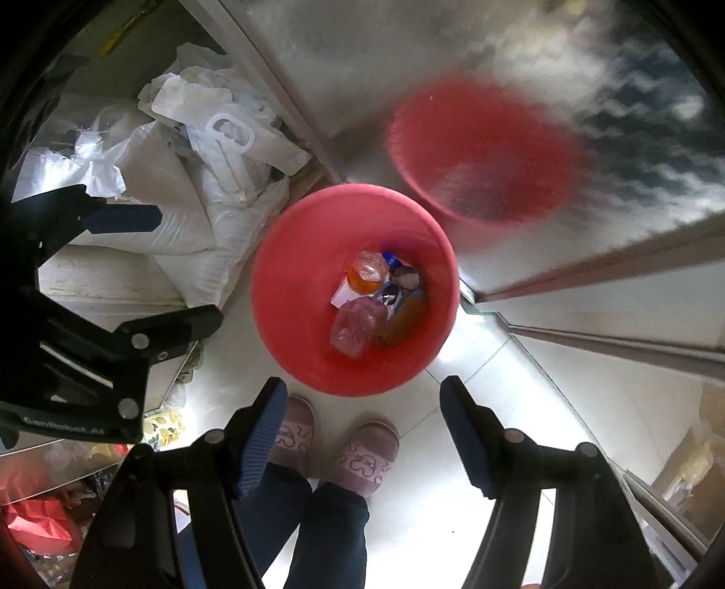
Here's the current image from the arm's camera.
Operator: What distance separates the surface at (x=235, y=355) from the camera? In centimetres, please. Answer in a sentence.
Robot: Seen from the camera, the surface at (x=235, y=355) lies at a depth of 54.8 cm.
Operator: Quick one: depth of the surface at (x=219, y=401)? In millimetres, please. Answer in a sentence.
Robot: From the viewpoint of this photo, the surface at (x=219, y=401) is 565 mm away.
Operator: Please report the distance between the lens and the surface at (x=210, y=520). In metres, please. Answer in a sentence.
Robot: The depth of the surface at (x=210, y=520) is 0.040 m.
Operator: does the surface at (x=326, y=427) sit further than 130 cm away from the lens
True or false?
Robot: false
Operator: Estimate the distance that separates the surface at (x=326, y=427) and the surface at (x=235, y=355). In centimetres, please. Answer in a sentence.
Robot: The 3D distance between the surface at (x=326, y=427) and the surface at (x=235, y=355) comes to 24.9 cm.
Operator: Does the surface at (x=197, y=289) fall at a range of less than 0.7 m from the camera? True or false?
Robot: true
